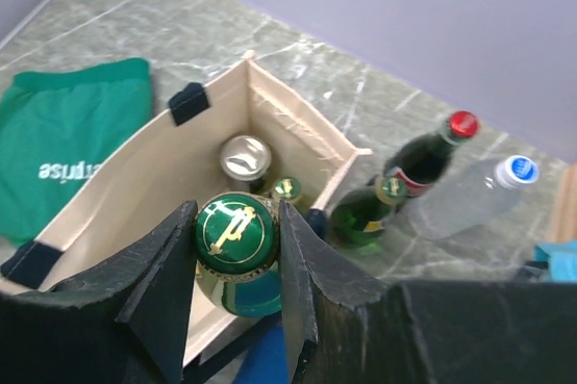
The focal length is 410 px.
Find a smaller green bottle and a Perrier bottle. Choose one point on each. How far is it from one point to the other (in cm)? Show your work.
Smaller green bottle: pixel (362, 211), depth: about 46.1 cm
Perrier bottle: pixel (235, 232), depth: about 11.1 cm
Gap in the image plane: about 13.5 cm
Depth gap = 46.1 - 11.1 = 35.0 cm
Total distance = sqrt(gap in the image plane^2 + depth gap^2) = sqrt(13.5^2 + 35.0^2) = 37.5 cm
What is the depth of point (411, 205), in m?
0.60
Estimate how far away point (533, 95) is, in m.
0.57
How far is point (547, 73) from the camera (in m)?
0.53
